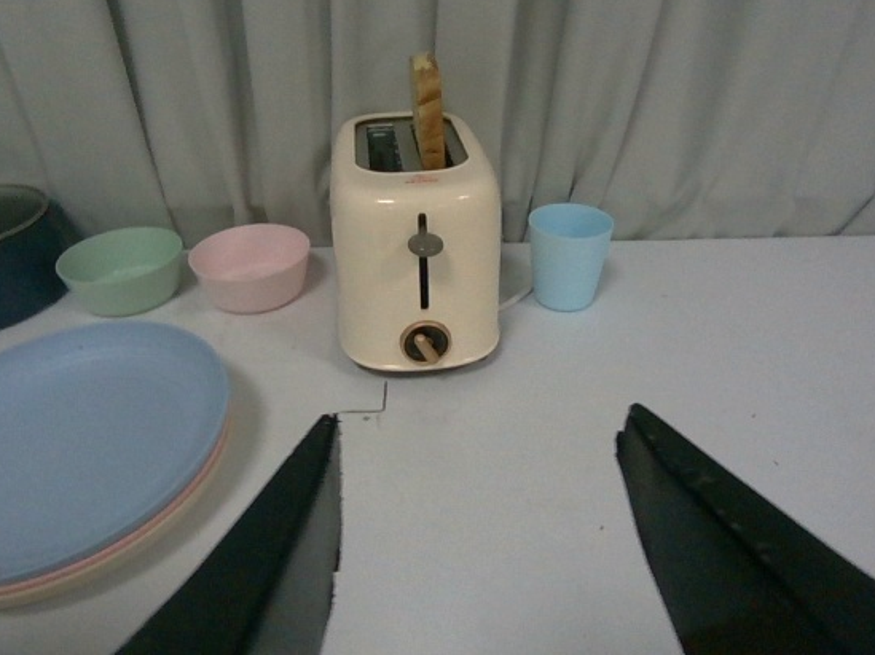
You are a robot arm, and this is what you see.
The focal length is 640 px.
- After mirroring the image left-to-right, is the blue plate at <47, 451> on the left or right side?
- Right.
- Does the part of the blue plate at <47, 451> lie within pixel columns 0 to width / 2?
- Yes.
